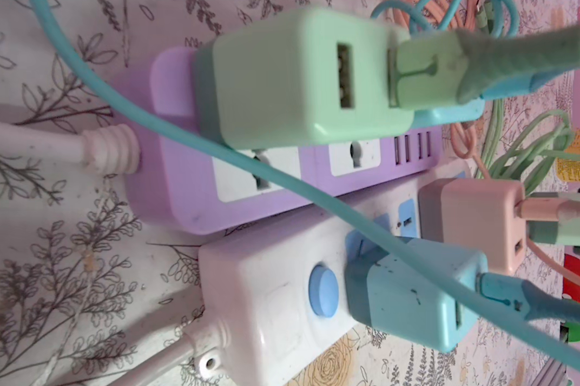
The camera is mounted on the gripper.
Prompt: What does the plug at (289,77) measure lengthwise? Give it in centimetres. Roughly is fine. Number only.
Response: 5

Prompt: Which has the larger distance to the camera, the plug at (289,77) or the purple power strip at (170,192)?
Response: purple power strip

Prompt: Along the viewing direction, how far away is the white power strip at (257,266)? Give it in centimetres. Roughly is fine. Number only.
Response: 12

